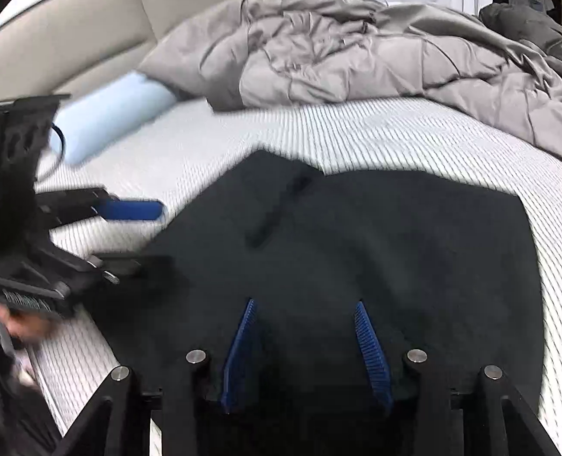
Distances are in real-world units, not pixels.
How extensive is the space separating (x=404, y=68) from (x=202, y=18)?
0.587 m

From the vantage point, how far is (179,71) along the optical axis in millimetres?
595

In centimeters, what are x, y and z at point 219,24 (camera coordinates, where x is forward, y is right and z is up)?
(59.0, -19.2, 59.5)

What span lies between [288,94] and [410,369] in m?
0.505

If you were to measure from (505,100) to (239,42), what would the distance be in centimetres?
64.9

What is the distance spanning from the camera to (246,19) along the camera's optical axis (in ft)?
1.979

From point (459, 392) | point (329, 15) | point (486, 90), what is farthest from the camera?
point (329, 15)

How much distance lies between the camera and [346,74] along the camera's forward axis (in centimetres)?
45.1

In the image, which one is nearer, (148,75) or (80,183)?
(80,183)

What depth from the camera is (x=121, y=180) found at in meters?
0.384

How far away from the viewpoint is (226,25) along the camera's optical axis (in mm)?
594

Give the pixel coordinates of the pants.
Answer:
[380,245]

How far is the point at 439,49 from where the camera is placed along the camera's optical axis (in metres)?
0.373

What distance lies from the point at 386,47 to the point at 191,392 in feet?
1.919

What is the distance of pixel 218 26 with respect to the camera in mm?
590

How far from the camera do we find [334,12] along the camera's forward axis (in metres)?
0.541

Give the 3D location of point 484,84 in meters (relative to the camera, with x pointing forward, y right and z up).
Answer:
(0.352, 0.398, 0.295)

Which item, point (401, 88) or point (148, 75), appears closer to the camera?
point (401, 88)
